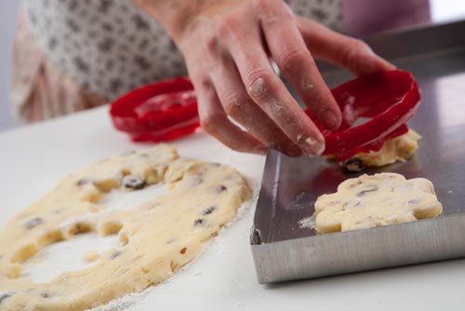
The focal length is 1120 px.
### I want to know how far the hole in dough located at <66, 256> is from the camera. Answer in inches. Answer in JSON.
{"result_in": 26.3}

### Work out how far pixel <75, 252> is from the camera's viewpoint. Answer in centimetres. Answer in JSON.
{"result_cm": 67.2}

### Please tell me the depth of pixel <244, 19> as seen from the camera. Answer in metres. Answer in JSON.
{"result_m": 0.722}

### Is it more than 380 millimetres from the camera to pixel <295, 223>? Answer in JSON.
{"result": true}

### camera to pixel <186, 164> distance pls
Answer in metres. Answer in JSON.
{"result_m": 0.747}

